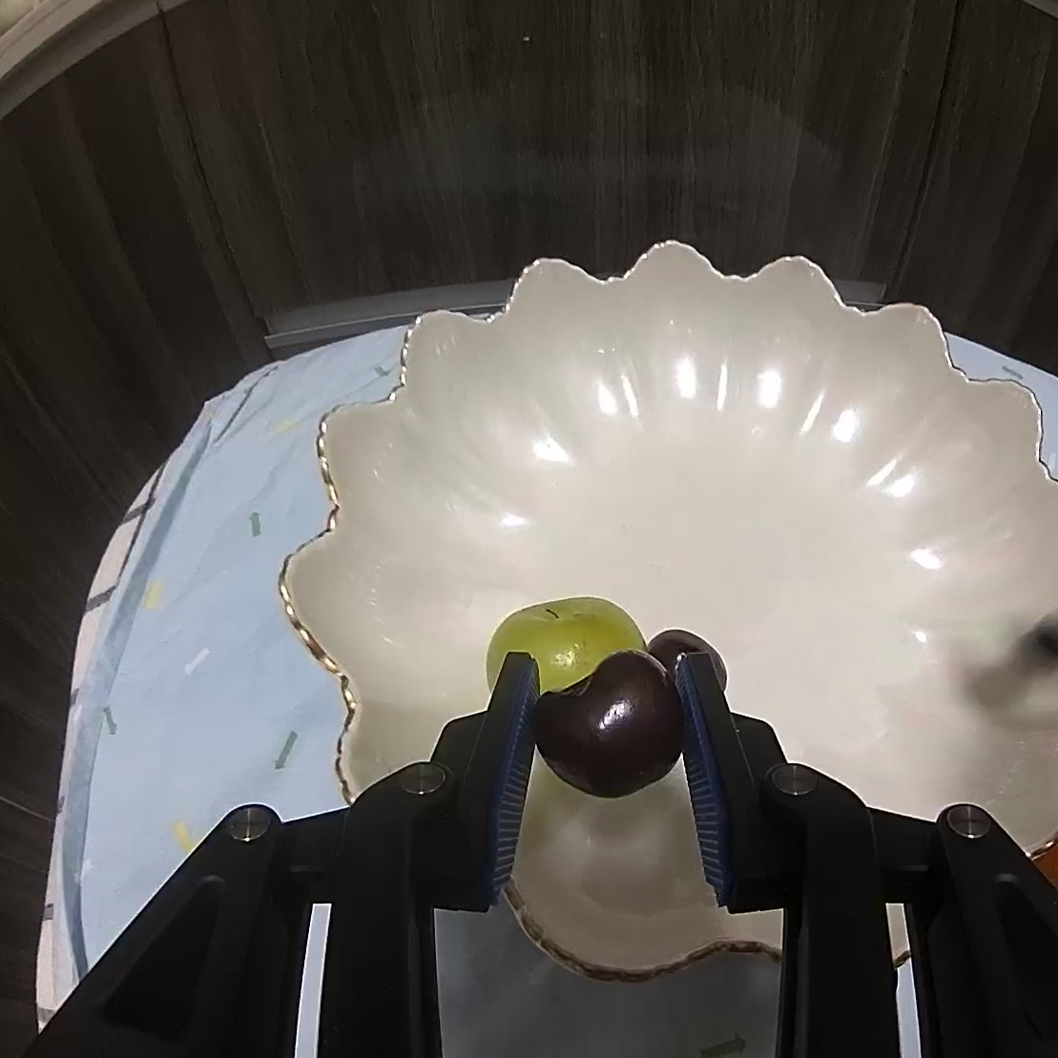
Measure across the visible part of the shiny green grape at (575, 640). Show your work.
True size ≈ 4.4 cm
Endpoints: (485, 663), (636, 625)
Size in pixels = √((636 − 485)² + (663 − 625)²) = 156 px
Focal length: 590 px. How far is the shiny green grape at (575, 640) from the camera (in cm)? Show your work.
Depth = focal length × true size / size in pixels = 590 × 4.4 / 156 = 16.6 cm
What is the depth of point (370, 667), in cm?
15.4
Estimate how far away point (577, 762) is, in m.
0.10
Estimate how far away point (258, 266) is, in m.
0.40
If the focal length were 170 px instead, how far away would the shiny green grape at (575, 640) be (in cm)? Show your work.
Depth = focal length × true size / size in pixels = 170 × 4.4 / 156 = 4.8 cm
